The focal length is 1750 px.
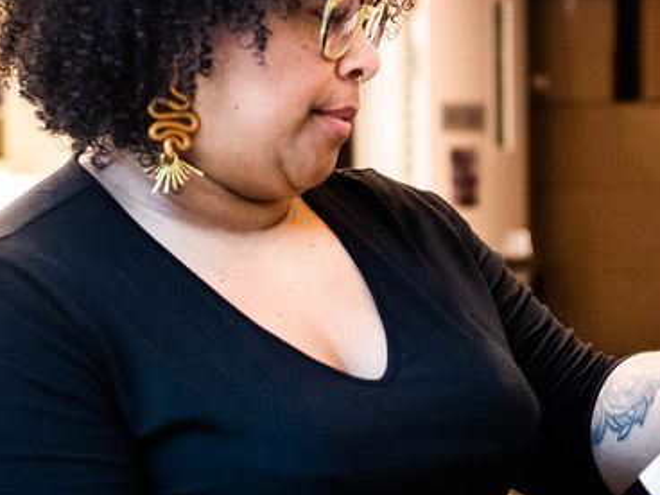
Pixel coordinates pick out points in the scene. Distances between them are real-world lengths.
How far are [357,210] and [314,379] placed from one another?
0.24 metres

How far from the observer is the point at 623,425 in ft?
4.41

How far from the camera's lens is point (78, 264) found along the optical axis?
111cm

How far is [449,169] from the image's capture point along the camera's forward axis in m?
5.20

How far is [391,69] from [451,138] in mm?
376

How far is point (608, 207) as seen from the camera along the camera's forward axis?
248 inches

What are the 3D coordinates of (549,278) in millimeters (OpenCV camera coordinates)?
(797, 114, 6308)

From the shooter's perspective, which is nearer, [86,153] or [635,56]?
[86,153]

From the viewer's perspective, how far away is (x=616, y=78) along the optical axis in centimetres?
634

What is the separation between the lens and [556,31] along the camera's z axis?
6.38m

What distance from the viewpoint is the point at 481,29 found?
18.0 ft

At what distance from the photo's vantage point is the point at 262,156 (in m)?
1.13

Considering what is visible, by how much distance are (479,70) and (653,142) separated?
1.11 m

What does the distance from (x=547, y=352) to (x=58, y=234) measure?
0.46m

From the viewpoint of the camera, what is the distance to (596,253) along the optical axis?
20.7 ft

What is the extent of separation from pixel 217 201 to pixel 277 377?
14 centimetres

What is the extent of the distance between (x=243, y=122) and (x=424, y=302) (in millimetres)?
217

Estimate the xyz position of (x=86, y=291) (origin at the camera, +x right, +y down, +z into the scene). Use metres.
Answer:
(-0.15, 0.03, 1.09)

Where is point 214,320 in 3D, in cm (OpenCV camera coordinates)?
(-7, 5, 112)

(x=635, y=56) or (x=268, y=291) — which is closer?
(x=268, y=291)
